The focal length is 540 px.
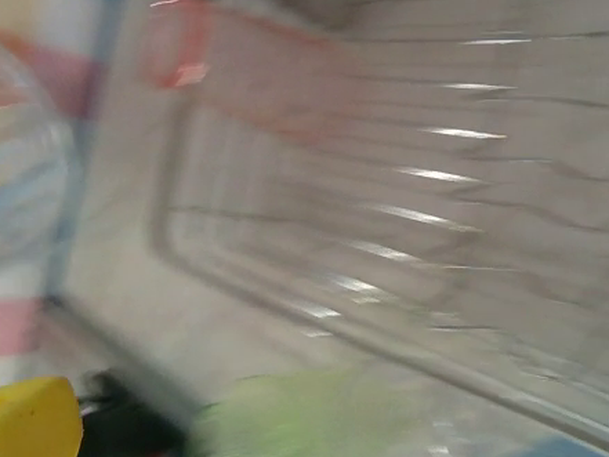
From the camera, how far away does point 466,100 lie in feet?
1.219

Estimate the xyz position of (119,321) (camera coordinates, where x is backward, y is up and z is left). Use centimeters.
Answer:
(-65.3, -10.7, 21.5)

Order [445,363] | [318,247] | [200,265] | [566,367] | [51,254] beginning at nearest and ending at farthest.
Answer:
[566,367]
[445,363]
[318,247]
[200,265]
[51,254]

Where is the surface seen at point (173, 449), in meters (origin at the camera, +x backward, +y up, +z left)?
(-0.545, -0.214, 0.127)

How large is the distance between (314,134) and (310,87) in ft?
0.143

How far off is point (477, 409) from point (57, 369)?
0.591 m

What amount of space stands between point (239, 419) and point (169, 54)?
28.6 cm

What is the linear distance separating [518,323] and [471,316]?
32 mm

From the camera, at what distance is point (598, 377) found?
30.4cm

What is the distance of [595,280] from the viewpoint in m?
0.308

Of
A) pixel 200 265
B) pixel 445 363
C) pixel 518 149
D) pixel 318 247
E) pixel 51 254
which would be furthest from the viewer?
pixel 51 254

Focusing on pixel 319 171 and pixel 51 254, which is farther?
pixel 51 254

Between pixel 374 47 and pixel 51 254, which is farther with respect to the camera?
pixel 51 254

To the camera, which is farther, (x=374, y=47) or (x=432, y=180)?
(x=374, y=47)

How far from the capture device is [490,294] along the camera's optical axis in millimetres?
350

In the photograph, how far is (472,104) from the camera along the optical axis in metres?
0.368

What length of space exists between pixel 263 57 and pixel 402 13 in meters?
0.138

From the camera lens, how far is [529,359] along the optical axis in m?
0.331

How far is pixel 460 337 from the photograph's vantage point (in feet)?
1.191

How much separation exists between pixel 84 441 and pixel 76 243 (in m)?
0.298

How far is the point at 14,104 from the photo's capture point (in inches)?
28.34

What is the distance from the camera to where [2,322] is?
779 mm

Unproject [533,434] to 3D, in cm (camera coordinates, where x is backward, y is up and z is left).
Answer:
(-32.7, -12.5, -13.9)
